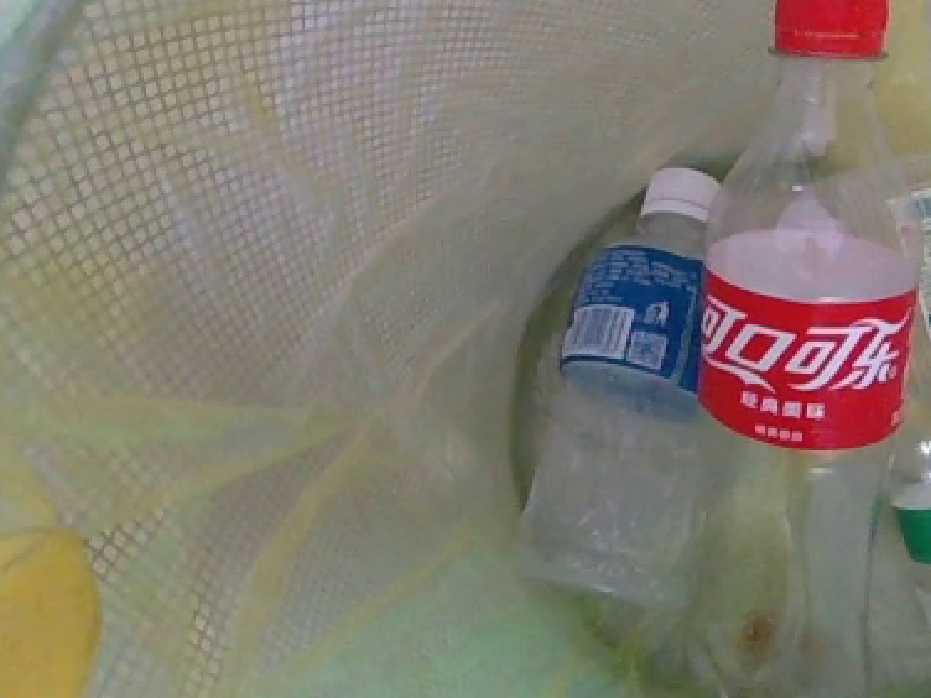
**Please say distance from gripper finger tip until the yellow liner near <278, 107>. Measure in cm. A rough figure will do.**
14 centimetres

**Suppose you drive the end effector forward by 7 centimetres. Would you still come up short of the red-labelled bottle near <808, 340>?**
yep

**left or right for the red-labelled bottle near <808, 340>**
right

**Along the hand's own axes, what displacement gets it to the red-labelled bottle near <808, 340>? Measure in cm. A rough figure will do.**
right by 7 centimetres / down by 8 centimetres / forward by 15 centimetres

